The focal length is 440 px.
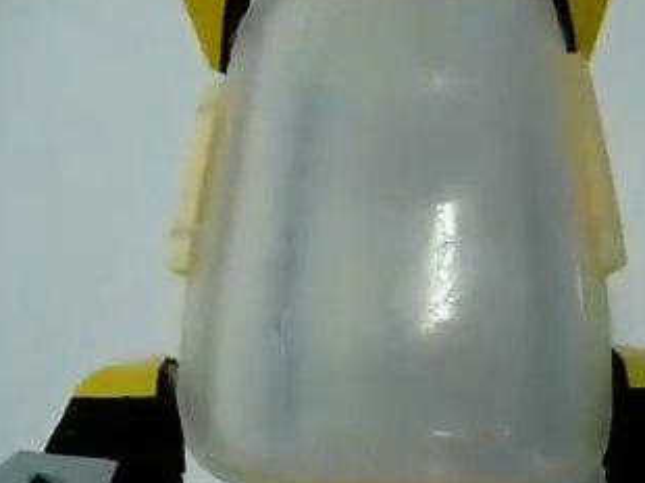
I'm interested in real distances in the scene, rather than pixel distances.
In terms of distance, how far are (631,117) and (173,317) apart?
0.767 ft

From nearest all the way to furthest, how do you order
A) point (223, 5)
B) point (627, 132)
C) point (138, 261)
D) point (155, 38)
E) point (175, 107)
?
1. point (223, 5)
2. point (627, 132)
3. point (138, 261)
4. point (175, 107)
5. point (155, 38)

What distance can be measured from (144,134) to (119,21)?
0.120 meters

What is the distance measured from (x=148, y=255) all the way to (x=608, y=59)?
25.2 centimetres

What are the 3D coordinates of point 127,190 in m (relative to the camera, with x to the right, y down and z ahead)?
(-0.108, -0.024, 0.227)

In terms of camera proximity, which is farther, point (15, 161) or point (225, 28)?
point (15, 161)

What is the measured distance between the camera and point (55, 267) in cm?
23.0

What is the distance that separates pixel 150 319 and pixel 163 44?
0.560ft

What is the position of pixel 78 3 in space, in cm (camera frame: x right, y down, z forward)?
(-23.0, -19.5, 31.0)

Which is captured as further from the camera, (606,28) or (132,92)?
(132,92)

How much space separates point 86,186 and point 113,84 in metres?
0.072

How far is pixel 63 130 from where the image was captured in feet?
0.853

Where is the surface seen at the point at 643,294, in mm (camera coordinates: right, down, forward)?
(127, 28, 144)

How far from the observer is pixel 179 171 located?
0.722ft

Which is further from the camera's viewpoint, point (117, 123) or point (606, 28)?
point (117, 123)

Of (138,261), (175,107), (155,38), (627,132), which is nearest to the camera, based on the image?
(627,132)

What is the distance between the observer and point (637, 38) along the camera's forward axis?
6.63 inches

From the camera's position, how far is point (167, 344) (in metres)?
0.197

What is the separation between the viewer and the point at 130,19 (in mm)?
275

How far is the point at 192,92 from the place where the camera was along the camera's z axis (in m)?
0.233

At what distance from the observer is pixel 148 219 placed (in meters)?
0.217

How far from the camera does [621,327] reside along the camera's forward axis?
14.4cm

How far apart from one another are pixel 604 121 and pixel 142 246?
233 mm
